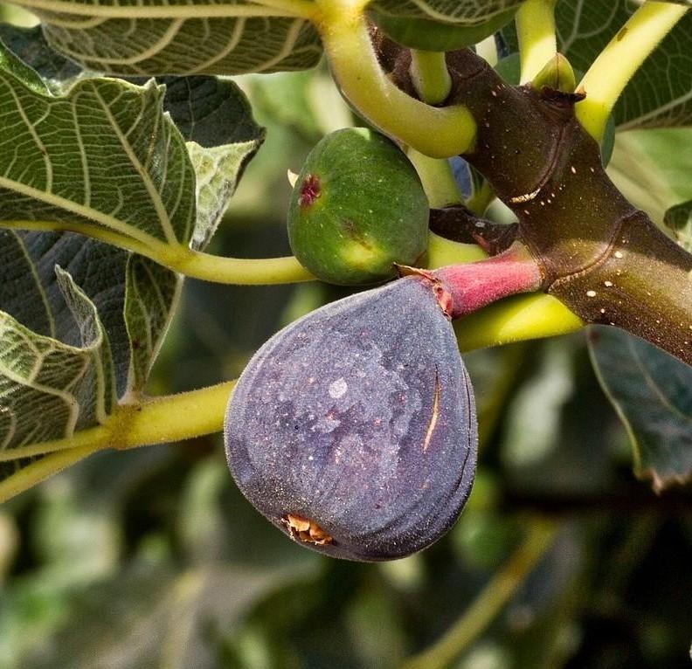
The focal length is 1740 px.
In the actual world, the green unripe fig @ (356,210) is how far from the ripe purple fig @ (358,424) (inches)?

2.1

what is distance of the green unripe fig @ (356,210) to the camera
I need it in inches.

13.8

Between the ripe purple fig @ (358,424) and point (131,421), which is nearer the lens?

ripe purple fig @ (358,424)

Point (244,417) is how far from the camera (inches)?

13.1

